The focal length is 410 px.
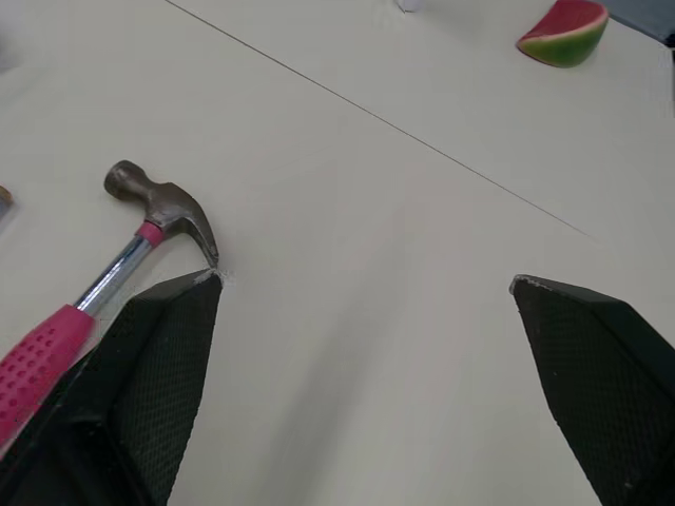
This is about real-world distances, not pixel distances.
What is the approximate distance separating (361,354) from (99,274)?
13.2 centimetres

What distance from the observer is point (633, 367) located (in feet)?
0.203

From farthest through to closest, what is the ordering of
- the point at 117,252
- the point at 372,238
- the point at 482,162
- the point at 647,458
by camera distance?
the point at 482,162 > the point at 372,238 > the point at 117,252 > the point at 647,458

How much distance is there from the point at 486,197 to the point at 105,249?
0.810 ft

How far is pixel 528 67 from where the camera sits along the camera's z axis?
0.415 m

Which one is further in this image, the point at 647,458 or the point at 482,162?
the point at 482,162

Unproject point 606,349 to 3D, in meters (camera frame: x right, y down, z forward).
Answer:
(0.045, 0.016, 0.067)

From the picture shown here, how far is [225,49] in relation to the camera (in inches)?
11.76

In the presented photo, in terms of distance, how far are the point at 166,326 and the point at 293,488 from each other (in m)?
0.131

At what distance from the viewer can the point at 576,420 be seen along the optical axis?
0.245ft

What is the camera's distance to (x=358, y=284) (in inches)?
9.05

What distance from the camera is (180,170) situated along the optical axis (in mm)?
232

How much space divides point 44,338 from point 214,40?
0.775 ft

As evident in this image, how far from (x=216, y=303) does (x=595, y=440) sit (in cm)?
8.0

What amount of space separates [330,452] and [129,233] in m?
0.144

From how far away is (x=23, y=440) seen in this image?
5.2cm

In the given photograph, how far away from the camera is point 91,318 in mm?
177

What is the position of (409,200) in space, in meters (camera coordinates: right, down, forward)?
(0.048, -0.037, 0.275)

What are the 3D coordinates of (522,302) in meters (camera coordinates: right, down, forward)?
(0.044, 0.011, 0.097)

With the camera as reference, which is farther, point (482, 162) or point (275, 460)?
point (482, 162)

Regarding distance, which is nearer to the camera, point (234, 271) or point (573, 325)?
point (573, 325)

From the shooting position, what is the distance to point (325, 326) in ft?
0.695

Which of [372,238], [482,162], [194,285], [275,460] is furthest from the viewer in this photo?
[482,162]
